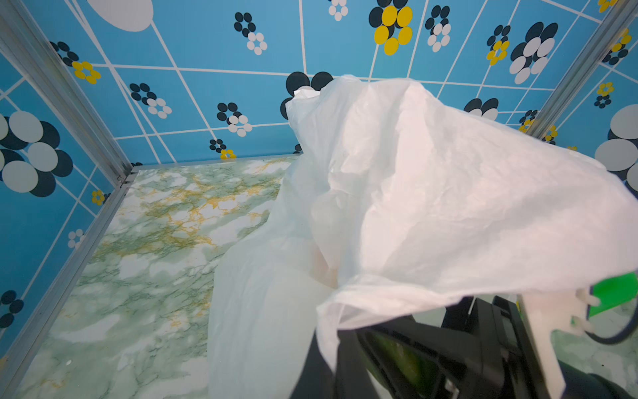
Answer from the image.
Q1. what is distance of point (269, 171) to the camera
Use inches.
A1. Approx. 21 inches

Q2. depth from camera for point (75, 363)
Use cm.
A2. Approx. 28 centimeters

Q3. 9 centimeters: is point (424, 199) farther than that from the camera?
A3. Yes

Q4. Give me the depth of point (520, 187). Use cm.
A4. Approx. 11 centimeters

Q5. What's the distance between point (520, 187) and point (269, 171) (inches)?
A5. Approx. 19 inches

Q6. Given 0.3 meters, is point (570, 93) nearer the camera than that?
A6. No

